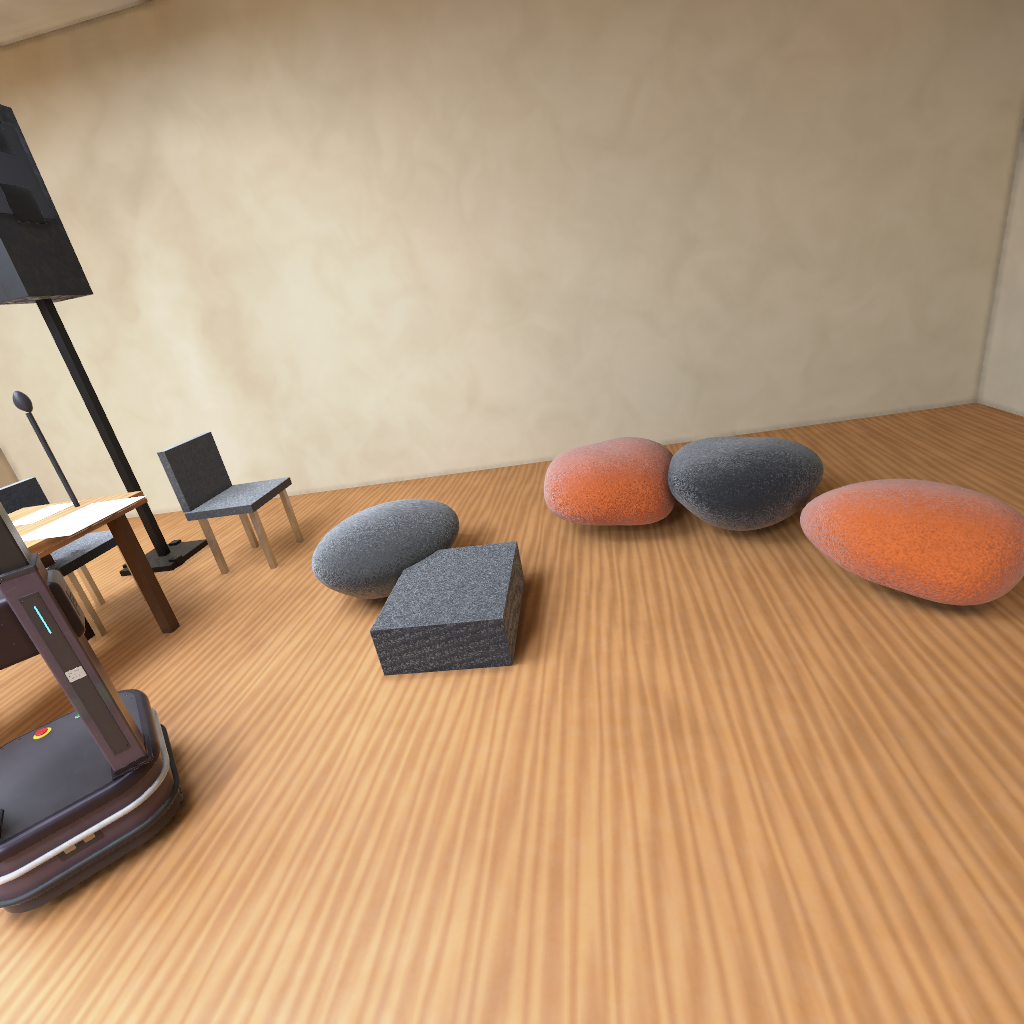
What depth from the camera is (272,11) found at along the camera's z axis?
3.346m

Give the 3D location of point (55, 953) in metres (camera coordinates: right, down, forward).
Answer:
(-1.157, 1.119, 1.343)

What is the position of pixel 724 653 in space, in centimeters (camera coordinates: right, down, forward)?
(77.2, 51.4, 192.5)

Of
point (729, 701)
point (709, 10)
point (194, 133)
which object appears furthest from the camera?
point (194, 133)

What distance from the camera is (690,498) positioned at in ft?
8.331

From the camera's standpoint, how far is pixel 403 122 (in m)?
3.518

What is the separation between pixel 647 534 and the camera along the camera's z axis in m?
2.877

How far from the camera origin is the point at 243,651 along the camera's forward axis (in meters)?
2.495

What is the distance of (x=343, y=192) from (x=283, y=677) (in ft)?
10.802

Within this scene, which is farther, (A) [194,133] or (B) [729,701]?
(A) [194,133]

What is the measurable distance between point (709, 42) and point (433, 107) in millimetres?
1741

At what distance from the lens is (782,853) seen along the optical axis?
1.264 metres

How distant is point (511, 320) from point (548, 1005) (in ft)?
12.354

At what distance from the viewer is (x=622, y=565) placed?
8.600 ft

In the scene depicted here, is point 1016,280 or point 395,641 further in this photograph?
point 1016,280

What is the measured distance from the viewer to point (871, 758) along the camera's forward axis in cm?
144.9

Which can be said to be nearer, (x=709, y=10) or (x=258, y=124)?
(x=709, y=10)

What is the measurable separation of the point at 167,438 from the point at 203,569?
1772 mm

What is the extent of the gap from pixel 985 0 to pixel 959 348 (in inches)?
77.24

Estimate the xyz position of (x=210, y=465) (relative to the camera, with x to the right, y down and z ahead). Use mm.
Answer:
(-1931, -298, 3394)

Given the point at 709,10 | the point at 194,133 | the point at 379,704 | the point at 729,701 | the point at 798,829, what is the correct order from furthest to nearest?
the point at 194,133
the point at 709,10
the point at 379,704
the point at 729,701
the point at 798,829

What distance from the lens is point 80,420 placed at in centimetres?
460.6

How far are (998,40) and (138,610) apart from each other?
601.9cm
